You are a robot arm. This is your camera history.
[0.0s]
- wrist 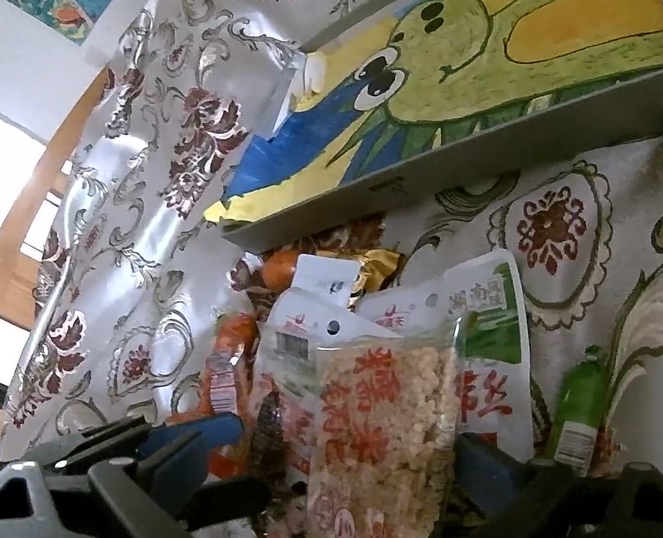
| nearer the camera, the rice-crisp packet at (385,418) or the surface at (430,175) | the rice-crisp packet at (385,418) |
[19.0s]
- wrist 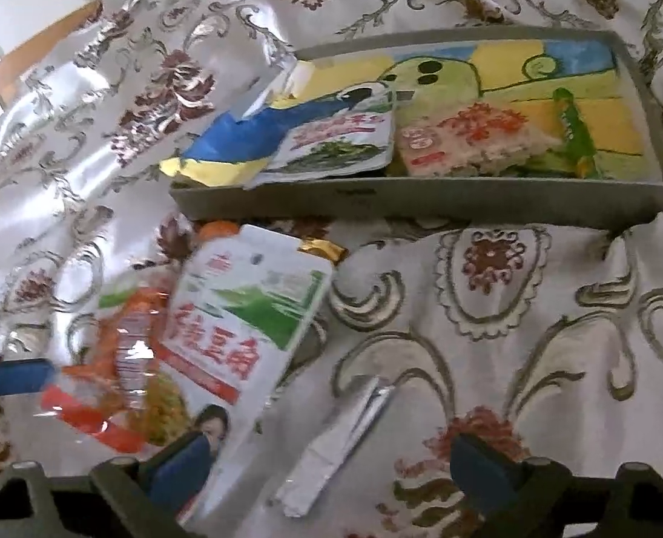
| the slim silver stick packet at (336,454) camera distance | 18 cm |
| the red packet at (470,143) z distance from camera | 26 cm |
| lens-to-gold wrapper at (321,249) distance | 26 cm |
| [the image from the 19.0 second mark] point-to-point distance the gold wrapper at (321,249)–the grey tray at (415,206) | 6 cm |
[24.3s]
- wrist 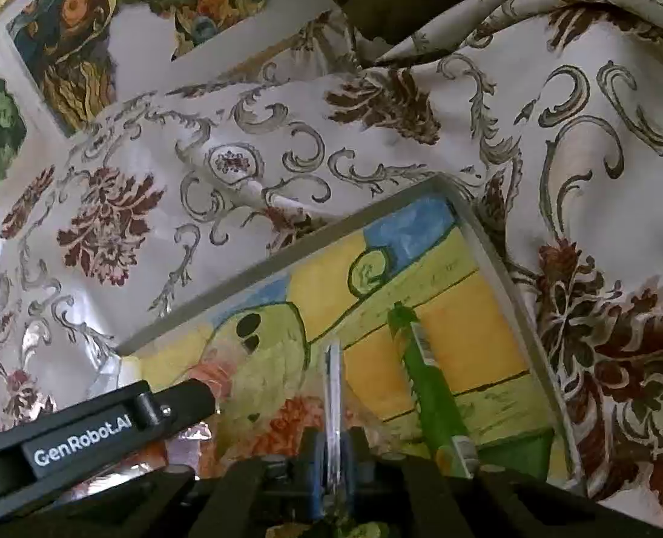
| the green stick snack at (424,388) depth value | 19 cm |
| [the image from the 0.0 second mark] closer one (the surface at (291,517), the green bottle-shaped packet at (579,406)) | the green bottle-shaped packet at (579,406) |
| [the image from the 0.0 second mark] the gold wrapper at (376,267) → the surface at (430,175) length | 6 cm |
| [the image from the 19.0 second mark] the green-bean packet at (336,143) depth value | 31 cm |
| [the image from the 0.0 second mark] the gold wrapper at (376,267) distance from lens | 24 cm |
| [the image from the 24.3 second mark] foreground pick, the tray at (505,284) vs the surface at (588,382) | the surface at (588,382) |
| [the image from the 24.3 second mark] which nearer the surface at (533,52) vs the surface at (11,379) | the surface at (533,52) |
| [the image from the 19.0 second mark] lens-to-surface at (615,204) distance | 20 cm |
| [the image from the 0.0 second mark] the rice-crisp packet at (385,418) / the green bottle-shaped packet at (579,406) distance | 7 cm |
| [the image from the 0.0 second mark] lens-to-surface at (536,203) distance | 18 cm |
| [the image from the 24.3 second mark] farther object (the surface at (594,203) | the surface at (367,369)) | the surface at (367,369) |
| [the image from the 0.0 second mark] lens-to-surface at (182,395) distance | 31 cm |
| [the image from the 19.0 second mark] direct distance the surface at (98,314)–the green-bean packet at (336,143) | 21 cm |
